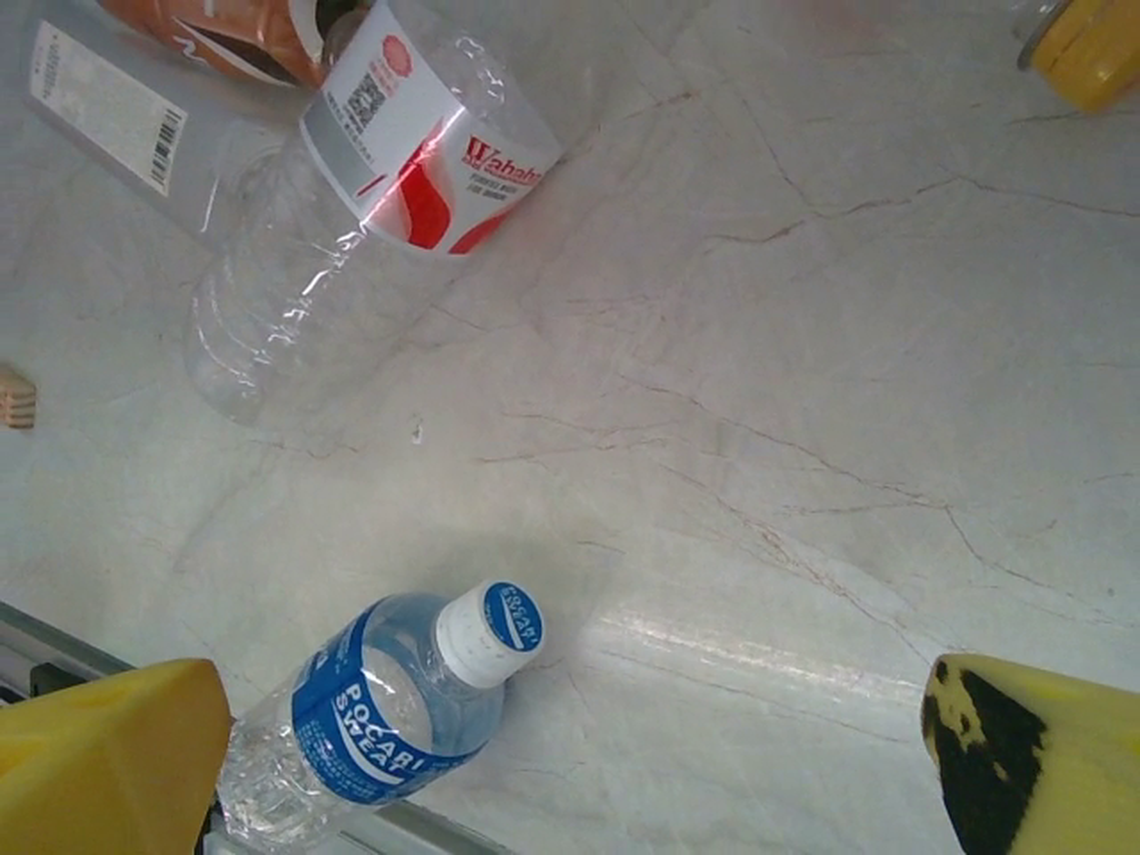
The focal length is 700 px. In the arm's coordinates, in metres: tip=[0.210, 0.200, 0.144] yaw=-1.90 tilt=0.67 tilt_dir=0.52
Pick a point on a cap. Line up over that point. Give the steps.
Cap: pixel (488, 631)
Where the gripper would land: (803, 531)
Error right in the image ~ -0.085 m
Error up in the image ~ -0.031 m
Image right, in the arm's axes = (cos(yaw), sin(yaw)) = (cos(-1.90), sin(-1.90)) = (-0.323, -0.946)
Image up, in the arm's axes = (-sin(yaw), cos(yaw)) = (0.946, -0.323)
Move = error right * image right + error up * image up = -0.085 * (-0.323, -0.946) + (-0.031) * (0.946, -0.323) = (-0.002, 0.090) m
Target = tip + move = (0.210, 0.200) + (-0.002, 0.090) = (0.208, 0.290) m
Length of the move = sqrt((-0.002)**2 + 0.090**2) = 0.090 m
Lined up before the move (within 0.02 m)? 0.090 >= 0.02, so no
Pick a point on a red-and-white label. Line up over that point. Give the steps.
Red-and-white label: pixel (430, 177)
Where the gripper would land: (803, 531)
Error right in the image ~ -0.093 m
Error up in the image ~ 0.107 m
Image right, in the arm's axes = (cos(yaw), sin(yaw)) = (cos(-1.90), sin(-1.90)) = (-0.323, -0.946)
Image up, in the arm's axes = (-sin(yaw), cos(yaw)) = (0.946, -0.323)
Move = error right * image right + error up * image up = -0.093 * (-0.323, -0.946) + 0.107 * (0.946, -0.323) = (0.131, 0.053) m
Target = tip + move = (0.210, 0.200) + (0.131, 0.053) = (0.341, 0.253) m
Length of the move = sqrt(0.131**2 + 0.053**2) = 0.141 m
Lined up before the move (within 0.02 m)? 0.141 >= 0.02, so no
